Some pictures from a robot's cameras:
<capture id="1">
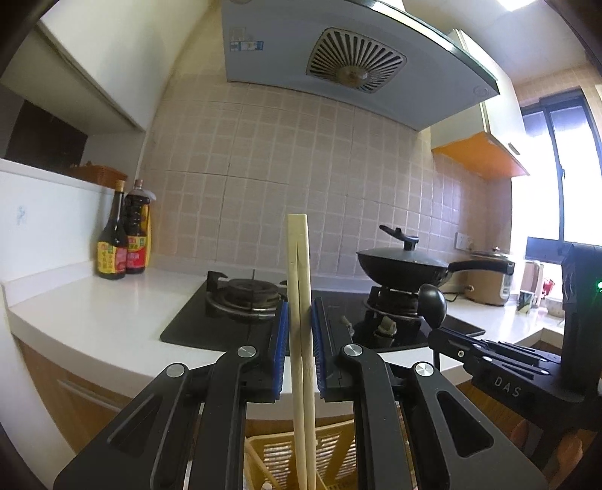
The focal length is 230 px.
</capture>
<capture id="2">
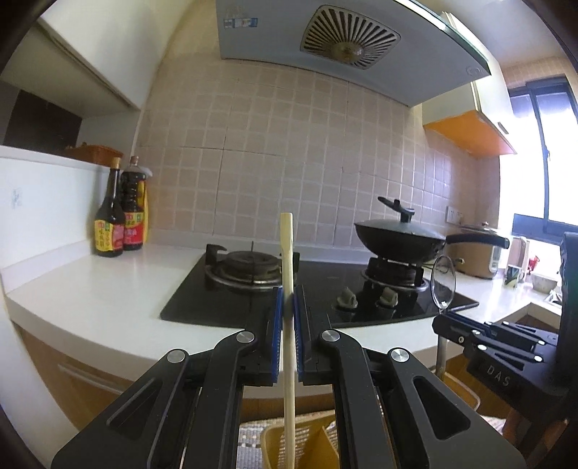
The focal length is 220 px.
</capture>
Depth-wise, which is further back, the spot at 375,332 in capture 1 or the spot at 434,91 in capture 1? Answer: the spot at 434,91 in capture 1
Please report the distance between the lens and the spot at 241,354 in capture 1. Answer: around 7.5 cm
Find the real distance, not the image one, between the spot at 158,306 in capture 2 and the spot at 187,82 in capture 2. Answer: around 80.3 cm
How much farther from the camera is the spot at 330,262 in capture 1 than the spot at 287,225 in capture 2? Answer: 70.7 cm
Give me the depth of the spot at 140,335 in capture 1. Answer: around 27.4 cm
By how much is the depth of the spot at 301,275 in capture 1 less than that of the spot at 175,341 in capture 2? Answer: 9.7 cm
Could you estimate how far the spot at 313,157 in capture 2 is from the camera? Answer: around 77.5 cm
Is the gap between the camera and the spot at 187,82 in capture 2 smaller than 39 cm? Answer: no
